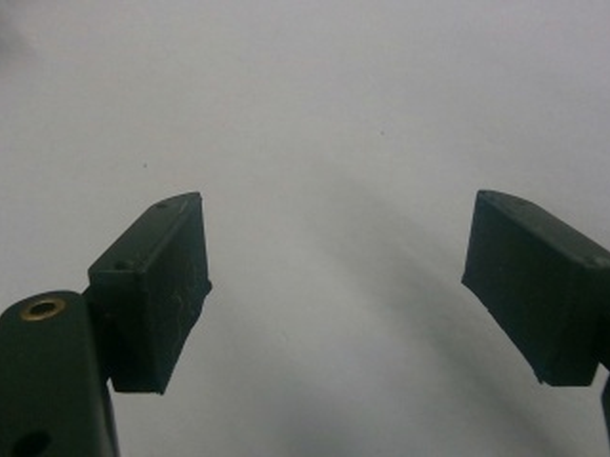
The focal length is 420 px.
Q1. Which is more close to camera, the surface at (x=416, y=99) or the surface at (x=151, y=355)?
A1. the surface at (x=151, y=355)

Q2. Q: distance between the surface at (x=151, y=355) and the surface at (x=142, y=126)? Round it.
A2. ~16 cm

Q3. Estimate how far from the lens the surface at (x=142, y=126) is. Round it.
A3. ~21 cm

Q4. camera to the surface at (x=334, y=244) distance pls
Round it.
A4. ~16 cm

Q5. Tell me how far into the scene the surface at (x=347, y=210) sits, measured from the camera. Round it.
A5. ~16 cm

